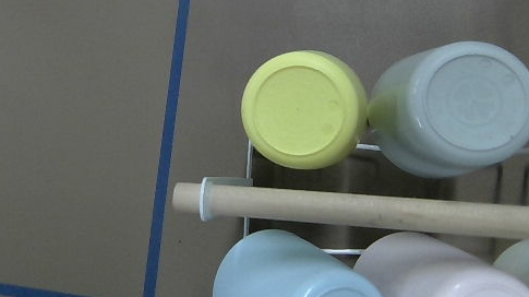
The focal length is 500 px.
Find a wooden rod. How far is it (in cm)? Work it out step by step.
Pixel: (455, 217)
Edges: (384, 227), (387, 197)
Size in the image = √((387 − 384)² + (227 − 197)²) = 30 px
Real size ≈ 1.3 cm
Depth = focal length × real size ÷ size in the image = 500 × 1.3 ÷ 30 = 21.7 cm
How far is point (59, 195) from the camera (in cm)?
43.0
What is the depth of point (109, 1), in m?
0.46
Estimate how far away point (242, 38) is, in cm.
42.5
